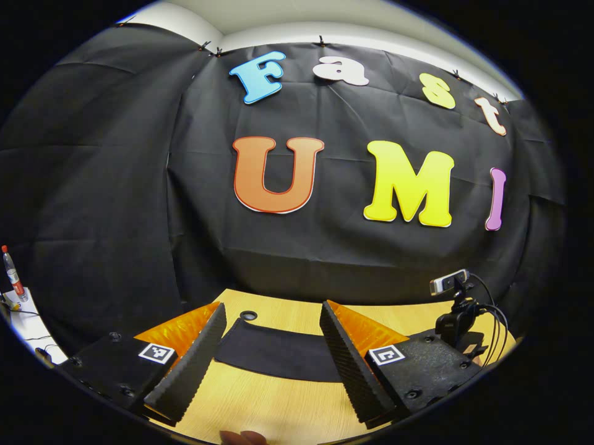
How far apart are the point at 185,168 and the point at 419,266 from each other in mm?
959

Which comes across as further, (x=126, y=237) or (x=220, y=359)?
(x=126, y=237)

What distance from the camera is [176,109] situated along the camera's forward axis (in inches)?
23.89

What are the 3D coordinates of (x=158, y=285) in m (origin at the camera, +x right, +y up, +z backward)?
(-0.557, -0.293, -0.619)

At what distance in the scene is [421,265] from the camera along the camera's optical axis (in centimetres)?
60.7

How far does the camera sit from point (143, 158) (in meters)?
0.54

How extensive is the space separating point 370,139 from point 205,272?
2.769 ft

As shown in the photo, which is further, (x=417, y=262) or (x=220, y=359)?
(x=417, y=262)

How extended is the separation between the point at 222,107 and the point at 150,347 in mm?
895

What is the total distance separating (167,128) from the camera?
603mm

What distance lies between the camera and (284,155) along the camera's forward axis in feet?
2.10

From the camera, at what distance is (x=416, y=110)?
56.9cm

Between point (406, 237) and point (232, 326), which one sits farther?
point (406, 237)

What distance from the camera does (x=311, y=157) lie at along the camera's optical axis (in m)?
0.62

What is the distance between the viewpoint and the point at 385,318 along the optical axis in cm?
57.1

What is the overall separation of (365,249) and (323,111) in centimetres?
57.8

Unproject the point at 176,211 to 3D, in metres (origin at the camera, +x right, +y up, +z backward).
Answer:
(-0.465, 0.050, -0.667)

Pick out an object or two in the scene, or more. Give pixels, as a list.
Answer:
- bottle (12, 275)
